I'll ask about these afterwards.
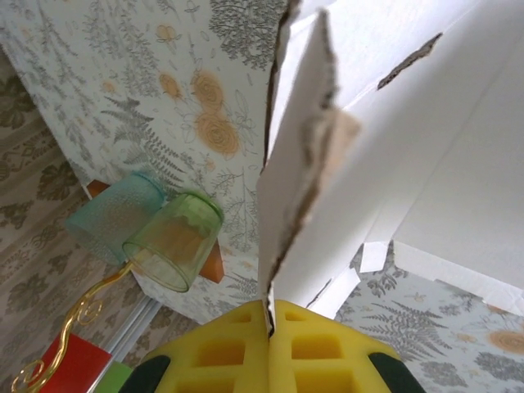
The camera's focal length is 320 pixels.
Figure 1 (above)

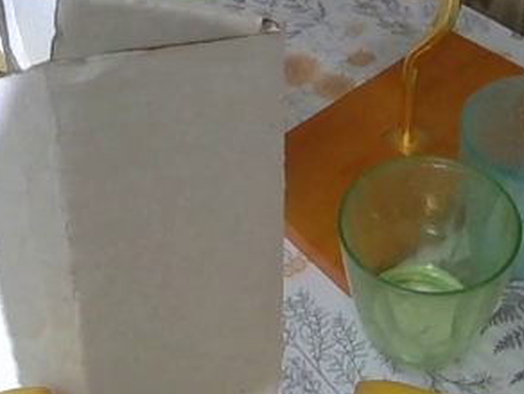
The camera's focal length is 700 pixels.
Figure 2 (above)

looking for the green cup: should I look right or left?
Right.
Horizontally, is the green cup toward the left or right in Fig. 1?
Left.
